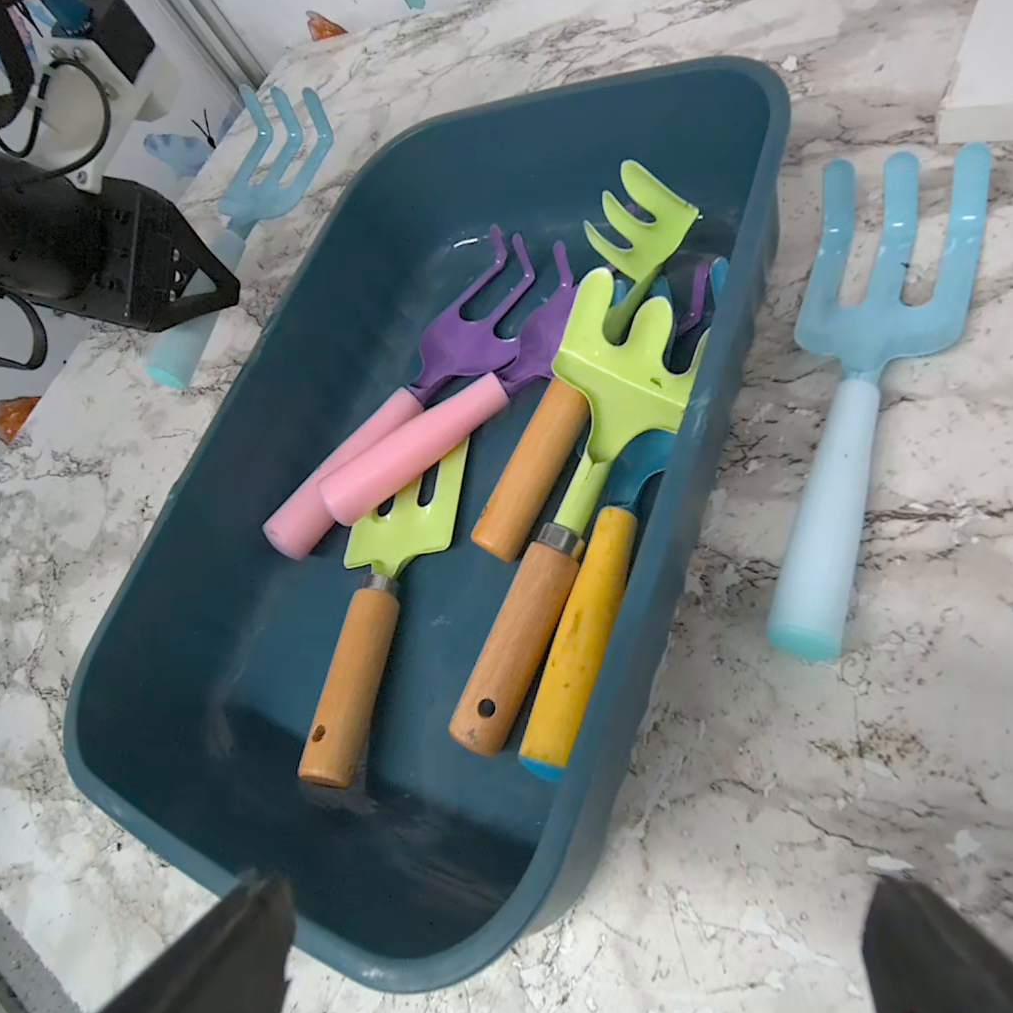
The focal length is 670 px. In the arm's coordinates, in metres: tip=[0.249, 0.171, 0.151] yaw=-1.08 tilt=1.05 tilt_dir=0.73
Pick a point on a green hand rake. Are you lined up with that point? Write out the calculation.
Green hand rake: at (619, 364)
Where the gripper would land, going straight down: (742, 953)
Error right in the picture ≈ -0.017 m
Error up in the picture ≈ 0.200 m
Picture right, in the arm's axes = (cos(yaw), sin(yaw)) = (cos(-1.08), sin(-1.08)) = (0.471, -0.882)
Picture up, in the arm's axes = (-sin(yaw), cos(yaw)) = (0.882, 0.471)
Move = error right * picture right + error up * picture up = -0.017 * (0.471, -0.882) + 0.200 * (0.882, 0.471) = (0.168, 0.109) m
Target = tip + move = (0.249, 0.171) + (0.168, 0.109) = (0.417, 0.280) m
Length of the move = sqrt(0.168^2 + 0.109^2) = 0.200 m
Lined up (within 0.02 m)? 0.200 >= 0.02, so no
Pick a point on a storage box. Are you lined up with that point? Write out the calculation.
Storage box: at (530, 137)
Where the gripper would land, going straight down: (742, 953)
Error right in the picture ≈ -0.051 m
Error up in the picture ≈ 0.340 m
Picture right, in the arm's axes = (cos(yaw), sin(yaw)) = (cos(-1.08), sin(-1.08)) = (0.471, -0.882)
Picture up, in the arm's axes = (-sin(yaw), cos(yaw)) = (0.882, 0.471)
Move = error right * picture right + error up * picture up = -0.051 * (0.471, -0.882) + 0.340 * (0.882, 0.471) = (0.276, 0.205) m
Target = tip + move = (0.249, 0.171) + (0.276, 0.205) = (0.525, 0.376) m
Length of the move = sqrt(0.276^2 + 0.205^2) = 0.344 m
Lined up (within 0.02 m)? 0.344 >= 0.02, so no
